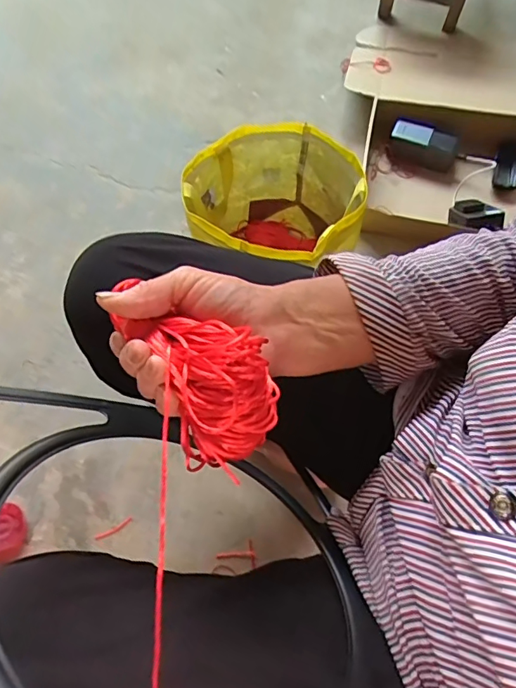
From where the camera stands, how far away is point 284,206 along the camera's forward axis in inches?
34.34

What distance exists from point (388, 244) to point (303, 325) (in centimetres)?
60.9

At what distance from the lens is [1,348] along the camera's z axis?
855mm

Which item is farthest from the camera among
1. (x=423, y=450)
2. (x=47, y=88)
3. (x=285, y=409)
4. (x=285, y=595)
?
(x=47, y=88)

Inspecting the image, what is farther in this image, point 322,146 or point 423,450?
point 322,146

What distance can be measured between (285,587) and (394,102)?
851 mm

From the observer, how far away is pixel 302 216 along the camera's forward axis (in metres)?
0.875

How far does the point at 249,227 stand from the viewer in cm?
87.9

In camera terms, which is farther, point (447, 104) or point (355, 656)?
point (447, 104)

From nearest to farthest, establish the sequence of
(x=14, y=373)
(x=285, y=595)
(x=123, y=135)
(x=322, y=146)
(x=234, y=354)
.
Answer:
(x=234, y=354), (x=285, y=595), (x=322, y=146), (x=14, y=373), (x=123, y=135)

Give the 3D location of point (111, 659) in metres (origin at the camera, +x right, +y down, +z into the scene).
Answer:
(-0.094, 0.202, 0.317)

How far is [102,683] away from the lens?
304 millimetres

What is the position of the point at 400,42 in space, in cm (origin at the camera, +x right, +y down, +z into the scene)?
(28.2, -59.9, 98.2)

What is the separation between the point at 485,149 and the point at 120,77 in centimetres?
79.8

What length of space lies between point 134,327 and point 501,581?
26.4cm

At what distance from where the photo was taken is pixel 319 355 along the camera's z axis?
34.4cm

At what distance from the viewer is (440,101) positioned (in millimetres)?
889

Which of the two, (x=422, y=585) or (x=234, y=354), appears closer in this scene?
(x=234, y=354)

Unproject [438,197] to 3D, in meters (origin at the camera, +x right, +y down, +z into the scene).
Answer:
(0.342, -0.278, 0.938)

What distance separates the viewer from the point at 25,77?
108.6cm

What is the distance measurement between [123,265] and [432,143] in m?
0.706

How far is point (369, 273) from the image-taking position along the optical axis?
1.144 feet

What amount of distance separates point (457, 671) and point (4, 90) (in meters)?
1.288
